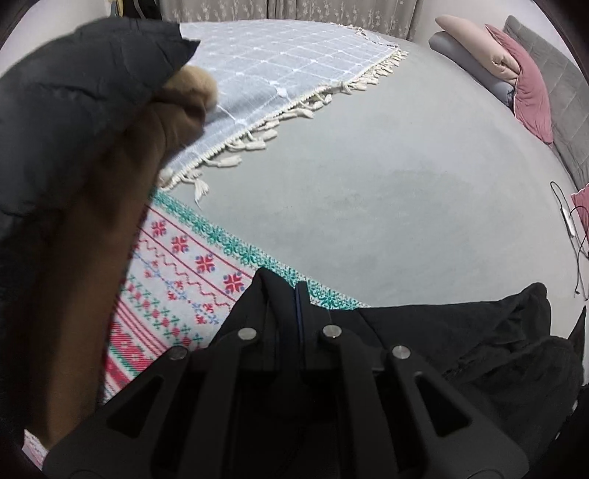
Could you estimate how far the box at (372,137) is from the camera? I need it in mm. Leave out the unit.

not visible

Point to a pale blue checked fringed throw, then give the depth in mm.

(295,59), 364 mm

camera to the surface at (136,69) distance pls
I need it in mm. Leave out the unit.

103

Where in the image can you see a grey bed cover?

(368,177)

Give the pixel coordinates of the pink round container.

no pink round container in view

